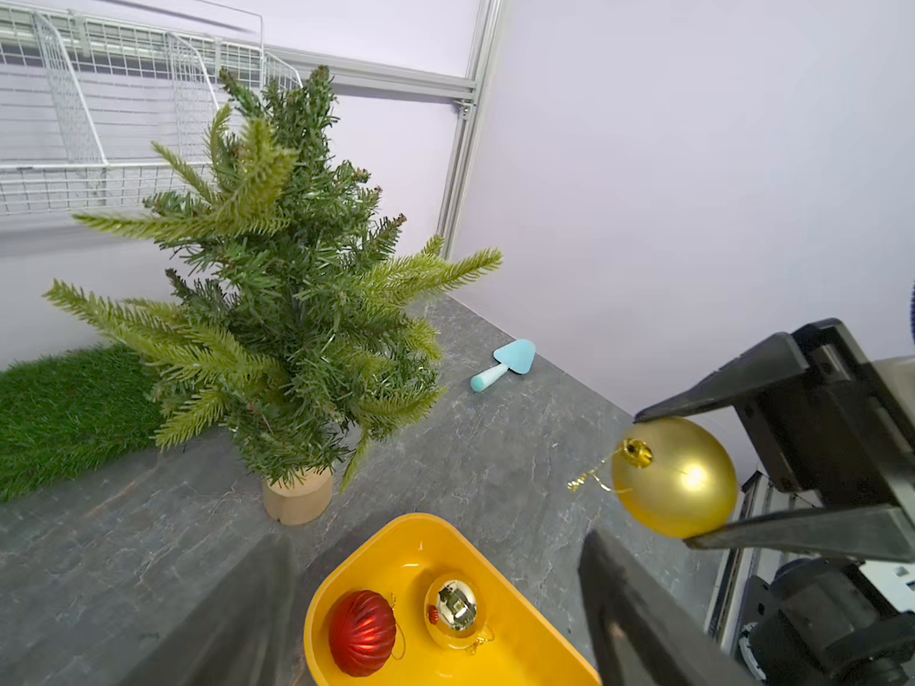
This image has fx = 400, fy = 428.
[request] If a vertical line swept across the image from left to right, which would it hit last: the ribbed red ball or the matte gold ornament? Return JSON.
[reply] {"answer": "the matte gold ornament"}
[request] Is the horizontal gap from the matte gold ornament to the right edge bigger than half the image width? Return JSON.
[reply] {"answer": "no"}
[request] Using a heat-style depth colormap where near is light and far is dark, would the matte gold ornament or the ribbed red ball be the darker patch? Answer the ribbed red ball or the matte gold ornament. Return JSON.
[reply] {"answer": "the ribbed red ball"}
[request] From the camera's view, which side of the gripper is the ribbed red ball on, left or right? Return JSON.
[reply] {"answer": "left"}
